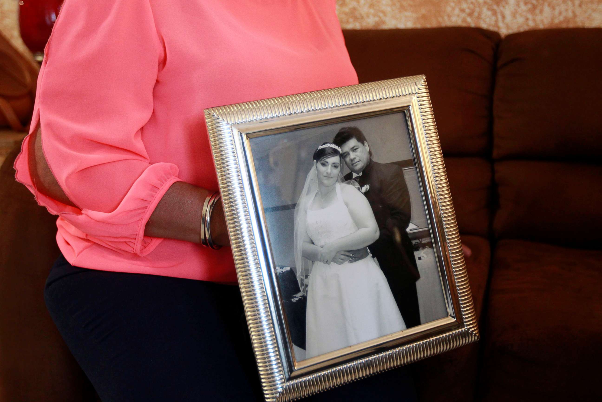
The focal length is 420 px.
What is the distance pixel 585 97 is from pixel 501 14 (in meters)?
0.50

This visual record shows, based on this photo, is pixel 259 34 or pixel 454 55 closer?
pixel 259 34

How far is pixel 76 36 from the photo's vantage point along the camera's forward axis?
0.58 meters

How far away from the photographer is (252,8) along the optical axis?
2.42ft

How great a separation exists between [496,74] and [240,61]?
1028 millimetres

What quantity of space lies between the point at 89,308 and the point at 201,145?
0.32 m

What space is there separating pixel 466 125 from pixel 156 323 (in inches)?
43.5

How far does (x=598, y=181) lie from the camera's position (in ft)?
3.93

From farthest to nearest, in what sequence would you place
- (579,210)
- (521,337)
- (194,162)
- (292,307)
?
(579,210), (521,337), (194,162), (292,307)

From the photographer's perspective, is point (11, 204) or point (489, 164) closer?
point (11, 204)

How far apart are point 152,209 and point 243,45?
11.7 inches

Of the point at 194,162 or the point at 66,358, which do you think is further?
the point at 66,358

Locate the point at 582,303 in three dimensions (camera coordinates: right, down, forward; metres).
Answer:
(0.61, 0.22, 0.91)

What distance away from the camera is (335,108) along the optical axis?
594 mm

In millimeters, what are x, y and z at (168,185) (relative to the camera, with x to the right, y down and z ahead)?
(-201, -23, 638)

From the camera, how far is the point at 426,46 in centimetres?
137

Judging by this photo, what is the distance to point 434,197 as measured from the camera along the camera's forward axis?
25.2 inches

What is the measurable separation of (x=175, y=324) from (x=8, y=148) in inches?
45.8

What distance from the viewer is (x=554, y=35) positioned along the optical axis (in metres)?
1.26

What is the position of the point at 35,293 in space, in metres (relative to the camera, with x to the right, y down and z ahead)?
(-0.59, 0.21, 0.94)

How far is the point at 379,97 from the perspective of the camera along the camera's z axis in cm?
62

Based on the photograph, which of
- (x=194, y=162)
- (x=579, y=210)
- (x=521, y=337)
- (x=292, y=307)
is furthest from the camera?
(x=579, y=210)

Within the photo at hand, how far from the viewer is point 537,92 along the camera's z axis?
1249 mm
